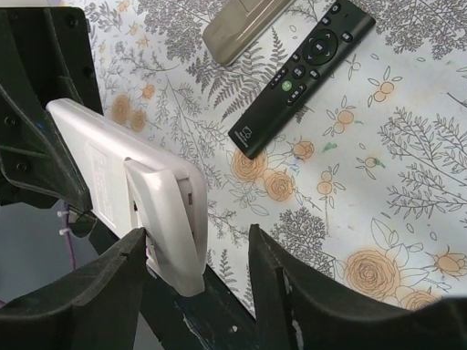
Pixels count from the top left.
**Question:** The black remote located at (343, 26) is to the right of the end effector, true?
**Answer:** yes

